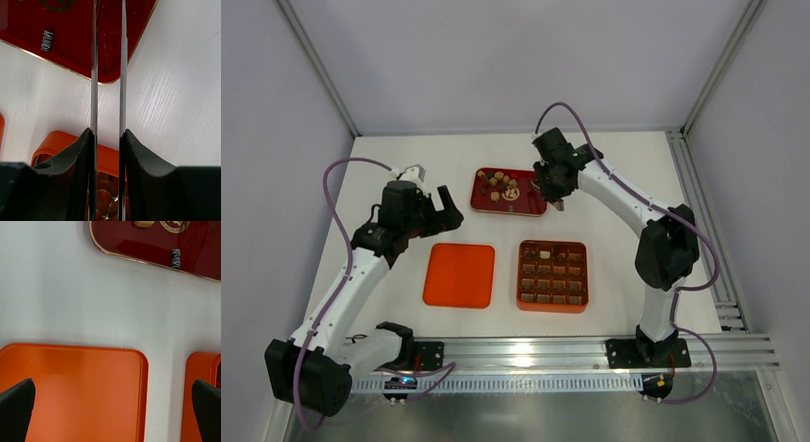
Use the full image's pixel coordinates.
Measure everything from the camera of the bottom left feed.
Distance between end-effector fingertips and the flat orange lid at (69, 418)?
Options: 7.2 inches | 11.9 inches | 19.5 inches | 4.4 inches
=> 7.2 inches
